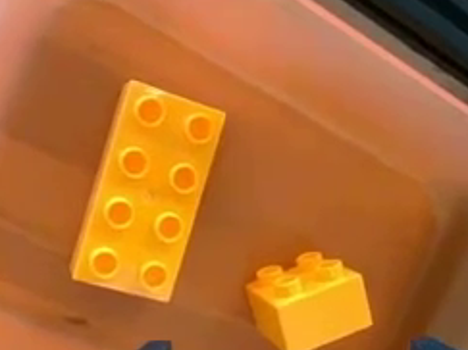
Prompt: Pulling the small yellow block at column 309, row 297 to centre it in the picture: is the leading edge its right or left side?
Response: left

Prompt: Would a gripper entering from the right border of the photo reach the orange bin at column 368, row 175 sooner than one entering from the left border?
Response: yes

